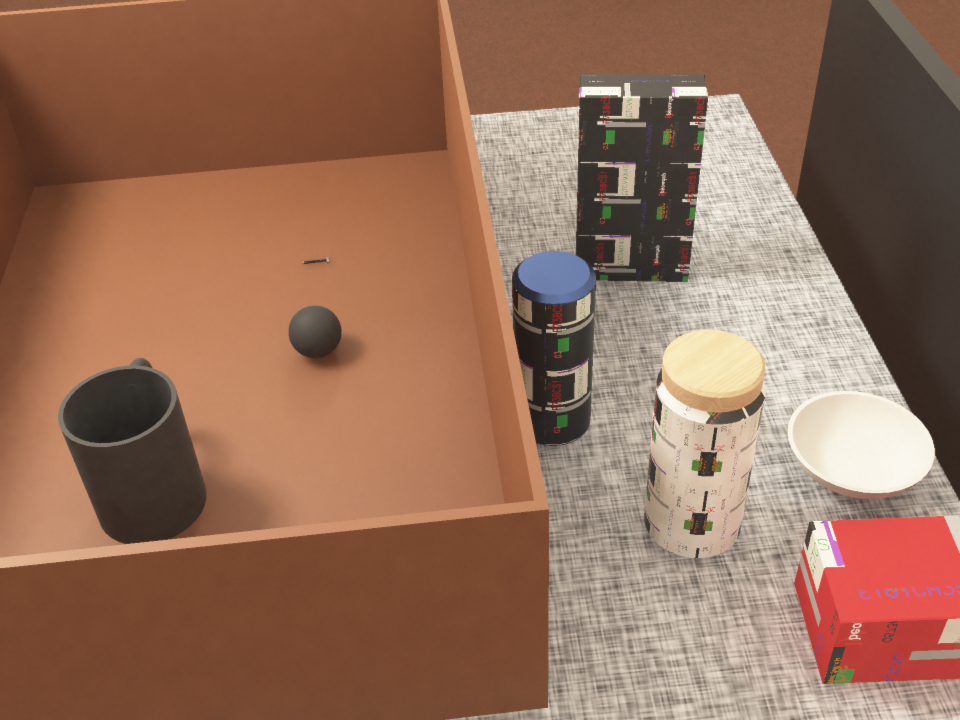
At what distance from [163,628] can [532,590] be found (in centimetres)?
18.0

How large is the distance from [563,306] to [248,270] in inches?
13.79

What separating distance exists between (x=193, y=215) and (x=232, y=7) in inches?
7.21

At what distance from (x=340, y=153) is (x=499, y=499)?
452mm

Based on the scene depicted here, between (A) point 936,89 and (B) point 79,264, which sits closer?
(A) point 936,89

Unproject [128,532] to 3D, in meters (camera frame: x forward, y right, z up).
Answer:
(0.707, -0.224, -0.110)

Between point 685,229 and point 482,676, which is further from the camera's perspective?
point 685,229

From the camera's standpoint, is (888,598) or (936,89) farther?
(936,89)

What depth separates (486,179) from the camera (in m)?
1.025

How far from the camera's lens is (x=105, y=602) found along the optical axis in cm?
51.9

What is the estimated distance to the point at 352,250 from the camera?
945mm

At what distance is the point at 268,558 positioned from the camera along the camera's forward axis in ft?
1.674

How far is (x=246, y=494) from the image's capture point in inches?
29.31

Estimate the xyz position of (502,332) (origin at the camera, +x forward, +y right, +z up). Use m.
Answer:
(0.602, 0.012, 0.015)

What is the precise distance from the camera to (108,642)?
0.539 m

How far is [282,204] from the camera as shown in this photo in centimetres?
100.2

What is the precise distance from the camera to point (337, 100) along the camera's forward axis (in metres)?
1.014
